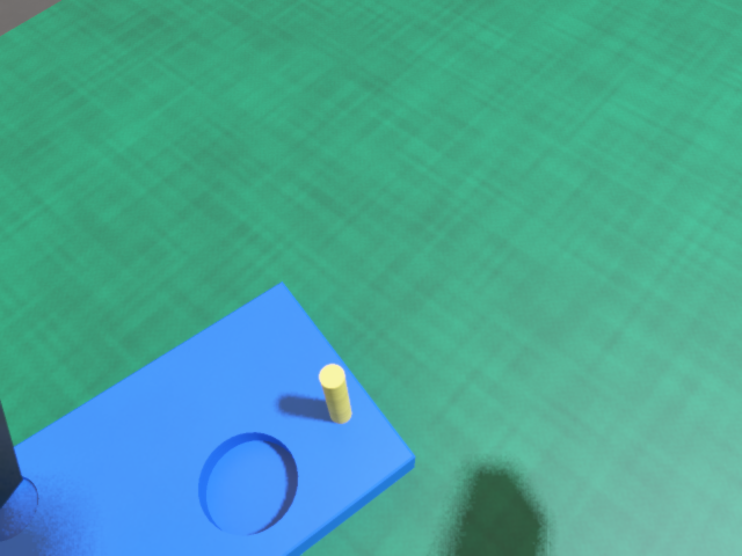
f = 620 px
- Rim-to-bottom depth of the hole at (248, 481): 0.007 meters
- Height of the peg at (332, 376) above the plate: 0.024 meters
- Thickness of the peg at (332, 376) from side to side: 0.005 meters
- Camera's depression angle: 60 degrees
